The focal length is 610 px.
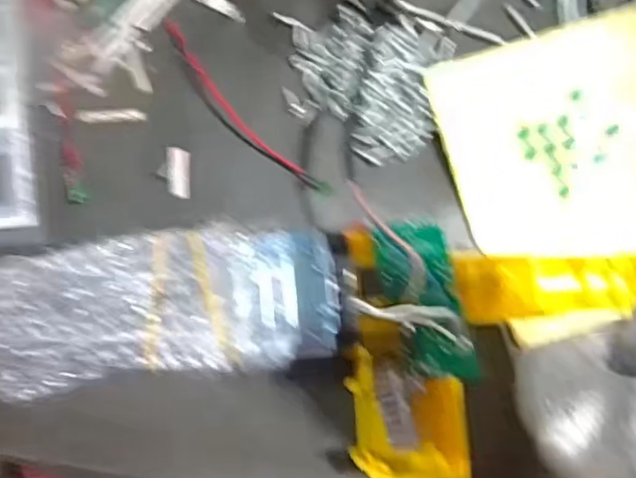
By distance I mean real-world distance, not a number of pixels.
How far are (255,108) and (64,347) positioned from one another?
0.157 metres

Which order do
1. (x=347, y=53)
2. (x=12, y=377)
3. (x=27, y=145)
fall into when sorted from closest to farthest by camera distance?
(x=27, y=145), (x=12, y=377), (x=347, y=53)

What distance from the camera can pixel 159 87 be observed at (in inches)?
12.38

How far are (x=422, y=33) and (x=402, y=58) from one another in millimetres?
20

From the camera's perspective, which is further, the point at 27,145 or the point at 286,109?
the point at 286,109

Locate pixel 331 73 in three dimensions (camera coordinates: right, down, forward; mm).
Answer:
(6, -90, 333)

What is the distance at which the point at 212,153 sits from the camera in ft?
1.041

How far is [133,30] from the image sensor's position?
31.4cm

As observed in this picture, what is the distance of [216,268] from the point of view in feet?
0.932

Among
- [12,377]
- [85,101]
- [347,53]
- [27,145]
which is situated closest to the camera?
[27,145]

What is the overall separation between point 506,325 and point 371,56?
0.161 m

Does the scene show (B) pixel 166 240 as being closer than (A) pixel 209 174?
Yes

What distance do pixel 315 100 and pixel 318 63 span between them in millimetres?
21

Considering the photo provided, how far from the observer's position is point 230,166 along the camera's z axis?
31.9cm

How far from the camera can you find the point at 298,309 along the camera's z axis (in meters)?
0.288

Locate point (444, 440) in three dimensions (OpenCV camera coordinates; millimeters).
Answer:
(58, 95, 305)

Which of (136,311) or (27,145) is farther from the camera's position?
(136,311)

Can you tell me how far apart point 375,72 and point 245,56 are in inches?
2.82

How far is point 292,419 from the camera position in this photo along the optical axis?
1.006 feet

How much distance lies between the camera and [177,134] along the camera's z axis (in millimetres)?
313

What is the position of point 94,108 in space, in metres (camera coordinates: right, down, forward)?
(-0.116, -0.068, 0.301)

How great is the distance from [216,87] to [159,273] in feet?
0.354

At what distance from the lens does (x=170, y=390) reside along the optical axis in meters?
0.298
